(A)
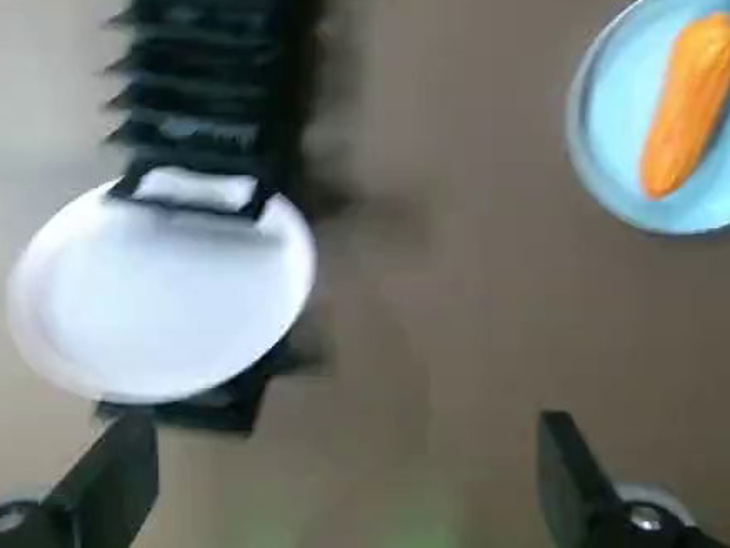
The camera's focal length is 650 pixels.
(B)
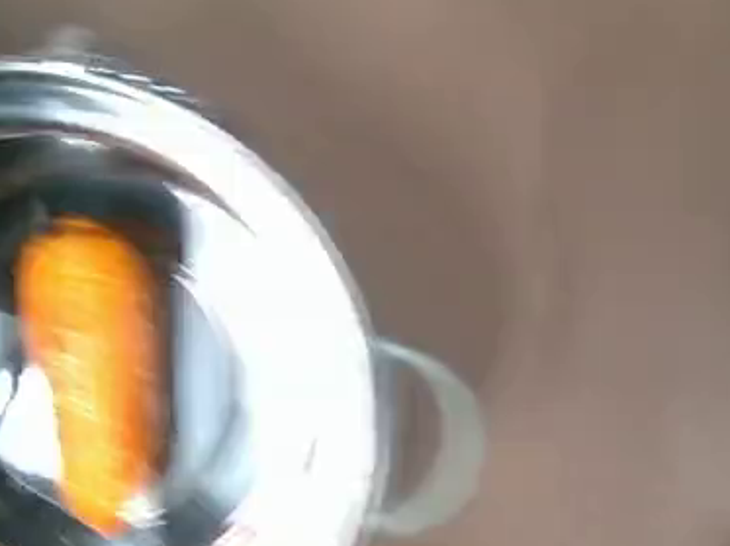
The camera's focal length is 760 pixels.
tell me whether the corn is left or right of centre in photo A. right
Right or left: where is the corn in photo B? left
